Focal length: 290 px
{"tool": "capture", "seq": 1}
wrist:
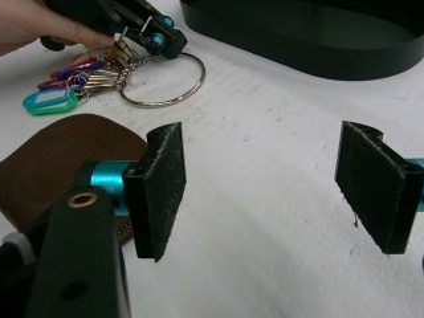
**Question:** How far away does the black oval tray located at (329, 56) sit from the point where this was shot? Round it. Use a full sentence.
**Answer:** The black oval tray located at (329, 56) sits 23 centimeters from the camera.

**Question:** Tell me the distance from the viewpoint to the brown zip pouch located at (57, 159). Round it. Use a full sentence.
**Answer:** As far as I can tell, the brown zip pouch located at (57, 159) is 19 centimeters from the camera.

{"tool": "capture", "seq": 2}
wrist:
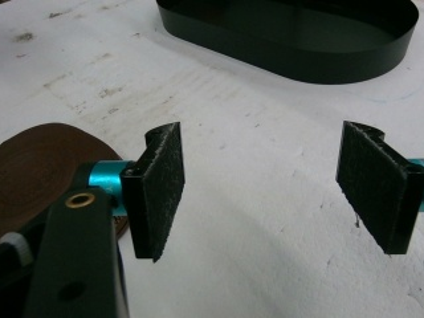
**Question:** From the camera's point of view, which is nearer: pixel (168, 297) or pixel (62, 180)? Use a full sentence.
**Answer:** Pixel (168, 297) and pixel (62, 180) differ in depth, and the closer of them is pixel (168, 297).

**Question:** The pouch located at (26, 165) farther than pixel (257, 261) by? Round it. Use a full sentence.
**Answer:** In this image, the pouch located at (26, 165) is behind pixel (257, 261) by roughly 4 centimeters.

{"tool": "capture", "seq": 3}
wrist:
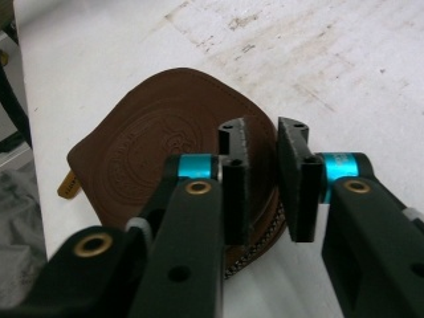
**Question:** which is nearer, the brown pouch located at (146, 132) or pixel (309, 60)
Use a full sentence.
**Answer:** From the camera's viewpoint, the closer of the brown pouch located at (146, 132) and pixel (309, 60) is the brown pouch located at (146, 132).

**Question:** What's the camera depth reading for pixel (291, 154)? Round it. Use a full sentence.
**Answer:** Looking through the camera, pixel (291, 154) is about 9 centimeters away.

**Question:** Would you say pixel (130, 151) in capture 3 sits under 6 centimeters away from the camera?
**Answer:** no

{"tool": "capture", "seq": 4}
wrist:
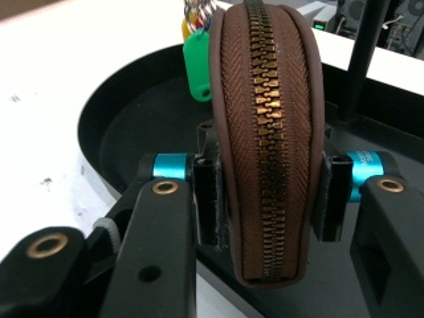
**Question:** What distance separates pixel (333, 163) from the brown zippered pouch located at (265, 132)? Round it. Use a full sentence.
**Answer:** The direct distance between pixel (333, 163) and the brown zippered pouch located at (265, 132) works out to 2 centimeters.

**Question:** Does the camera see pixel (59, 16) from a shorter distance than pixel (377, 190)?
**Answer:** no

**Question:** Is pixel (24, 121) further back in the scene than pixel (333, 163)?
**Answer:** yes

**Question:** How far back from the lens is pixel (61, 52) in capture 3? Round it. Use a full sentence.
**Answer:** Measured from the camera, pixel (61, 52) in capture 3 is 29 centimeters away.

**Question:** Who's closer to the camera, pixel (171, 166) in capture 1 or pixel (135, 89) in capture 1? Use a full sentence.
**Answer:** The nearer to the camera, of pixel (171, 166) in capture 1 and pixel (135, 89) in capture 1, is pixel (171, 166) in capture 1.

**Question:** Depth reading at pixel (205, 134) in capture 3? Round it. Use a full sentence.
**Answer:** Measured from the camera, pixel (205, 134) in capture 3 is 12 centimeters away.

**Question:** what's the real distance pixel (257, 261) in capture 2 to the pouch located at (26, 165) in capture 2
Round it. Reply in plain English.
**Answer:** Straight-line distance, pixel (257, 261) in capture 2 to the pouch located at (26, 165) in capture 2: 15 centimeters.

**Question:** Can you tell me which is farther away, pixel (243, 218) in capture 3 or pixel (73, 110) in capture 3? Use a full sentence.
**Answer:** Given pixel (243, 218) in capture 3 and pixel (73, 110) in capture 3, the farther one from the lens is pixel (73, 110) in capture 3.

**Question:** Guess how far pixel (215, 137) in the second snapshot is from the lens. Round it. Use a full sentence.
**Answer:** The picture puts pixel (215, 137) in the second snapshot at a depth of 21 centimeters.

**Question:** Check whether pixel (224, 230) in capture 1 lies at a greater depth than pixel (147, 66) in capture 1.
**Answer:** no

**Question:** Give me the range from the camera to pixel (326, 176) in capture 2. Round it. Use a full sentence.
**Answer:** The distance between the camera and pixel (326, 176) in capture 2 comes out to 17 centimeters.

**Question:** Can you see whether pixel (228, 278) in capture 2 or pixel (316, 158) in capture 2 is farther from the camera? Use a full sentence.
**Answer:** Between pixel (228, 278) in capture 2 and pixel (316, 158) in capture 2, the greater distance from the camera belongs to pixel (316, 158) in capture 2.

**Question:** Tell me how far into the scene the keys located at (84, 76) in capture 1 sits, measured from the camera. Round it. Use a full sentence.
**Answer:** The distance between the camera and the keys located at (84, 76) in capture 1 comes out to 29 centimeters.

